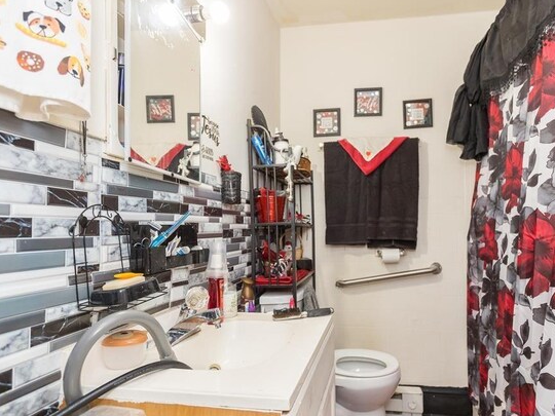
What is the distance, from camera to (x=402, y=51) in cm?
260

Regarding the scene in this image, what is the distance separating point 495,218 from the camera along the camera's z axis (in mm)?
1959

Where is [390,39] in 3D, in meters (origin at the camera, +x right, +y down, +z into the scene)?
(0.72, -1.09, 2.61)

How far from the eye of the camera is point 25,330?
67 cm

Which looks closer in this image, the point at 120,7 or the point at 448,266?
the point at 120,7

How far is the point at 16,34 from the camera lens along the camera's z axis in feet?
1.88

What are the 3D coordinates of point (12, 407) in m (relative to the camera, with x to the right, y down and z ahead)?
(-0.43, 0.33, 0.64)

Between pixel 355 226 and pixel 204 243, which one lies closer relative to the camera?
pixel 204 243

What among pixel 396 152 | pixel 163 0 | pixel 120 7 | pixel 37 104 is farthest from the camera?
pixel 396 152

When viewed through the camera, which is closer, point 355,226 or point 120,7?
point 120,7

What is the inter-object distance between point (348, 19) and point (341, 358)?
2.09 meters

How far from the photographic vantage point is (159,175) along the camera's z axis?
1150 mm

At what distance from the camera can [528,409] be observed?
148 cm

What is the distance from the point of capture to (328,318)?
4.28 feet

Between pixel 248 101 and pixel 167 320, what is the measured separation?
47.1 inches

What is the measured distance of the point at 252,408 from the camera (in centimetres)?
70

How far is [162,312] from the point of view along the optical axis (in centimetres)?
115

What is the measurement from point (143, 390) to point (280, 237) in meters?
1.52

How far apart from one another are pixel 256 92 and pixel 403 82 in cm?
105

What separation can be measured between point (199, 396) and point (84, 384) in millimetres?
241

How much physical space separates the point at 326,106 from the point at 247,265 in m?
1.31

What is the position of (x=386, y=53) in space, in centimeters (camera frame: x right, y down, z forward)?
(71, -100, 262)

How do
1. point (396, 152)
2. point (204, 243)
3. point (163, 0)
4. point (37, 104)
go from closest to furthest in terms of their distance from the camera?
1. point (37, 104)
2. point (163, 0)
3. point (204, 243)
4. point (396, 152)
